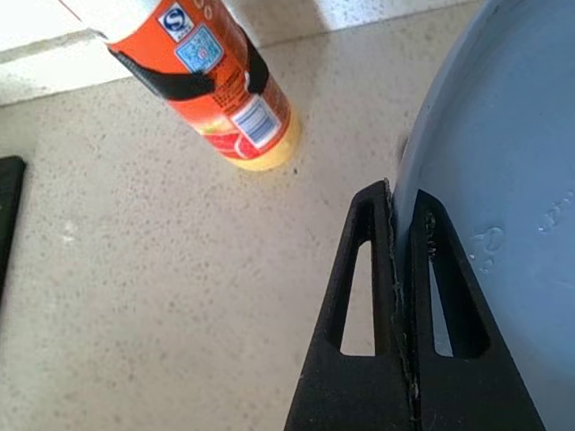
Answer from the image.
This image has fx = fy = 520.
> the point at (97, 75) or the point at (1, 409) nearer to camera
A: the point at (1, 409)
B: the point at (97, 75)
A: the point at (1, 409)
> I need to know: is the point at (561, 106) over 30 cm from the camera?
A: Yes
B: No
B: No
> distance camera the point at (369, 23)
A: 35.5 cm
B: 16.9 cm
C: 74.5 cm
A: 35.5 cm
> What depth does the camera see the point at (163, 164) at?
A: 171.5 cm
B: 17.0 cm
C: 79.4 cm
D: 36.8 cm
D: 36.8 cm
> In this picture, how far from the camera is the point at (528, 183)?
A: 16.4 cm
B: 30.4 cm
A: 16.4 cm
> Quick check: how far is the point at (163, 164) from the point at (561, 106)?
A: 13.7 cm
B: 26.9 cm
B: 26.9 cm
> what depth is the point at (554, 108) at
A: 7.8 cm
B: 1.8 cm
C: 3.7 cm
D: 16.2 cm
D: 16.2 cm
